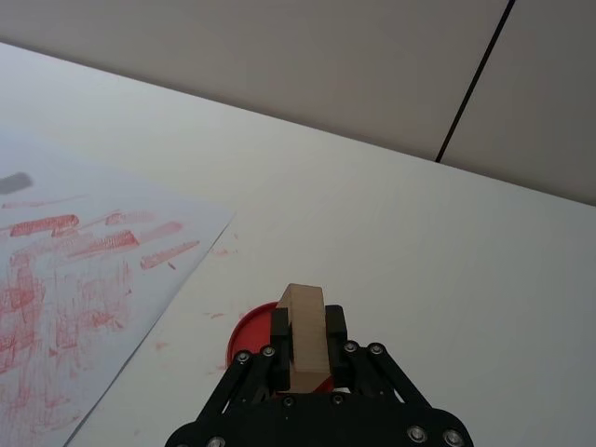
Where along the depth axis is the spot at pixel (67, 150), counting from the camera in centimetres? The photo places the spot at pixel (67, 150) at a depth of 33.3 centimetres.
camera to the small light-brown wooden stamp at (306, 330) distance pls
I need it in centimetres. The distance between the lens and the small light-brown wooden stamp at (306, 330) is 16.4 centimetres.
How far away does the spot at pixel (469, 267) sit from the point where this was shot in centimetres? The camera depth at the spot at pixel (469, 267) is 28.5 centimetres.
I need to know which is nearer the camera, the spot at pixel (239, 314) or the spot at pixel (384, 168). When the spot at pixel (239, 314) and the spot at pixel (384, 168) are compared by distance to the camera, the closer is the spot at pixel (239, 314).
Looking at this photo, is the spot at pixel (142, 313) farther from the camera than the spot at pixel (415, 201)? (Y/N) N
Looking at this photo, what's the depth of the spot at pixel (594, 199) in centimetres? The distance between the lens and the spot at pixel (594, 199) is 34.5 centimetres.
